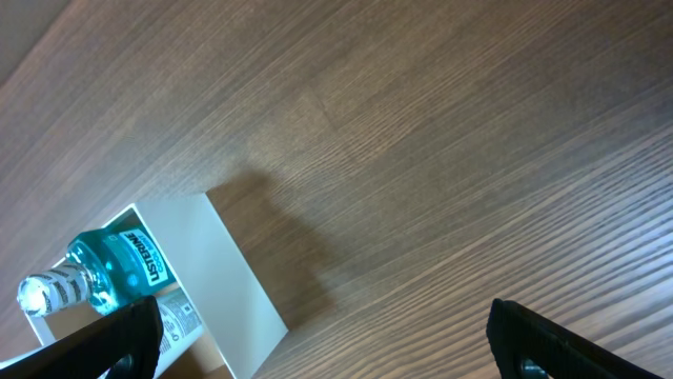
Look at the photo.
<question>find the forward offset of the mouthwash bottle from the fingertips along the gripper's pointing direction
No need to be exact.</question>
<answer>15 cm</answer>
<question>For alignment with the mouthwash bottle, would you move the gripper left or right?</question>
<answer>Left</answer>
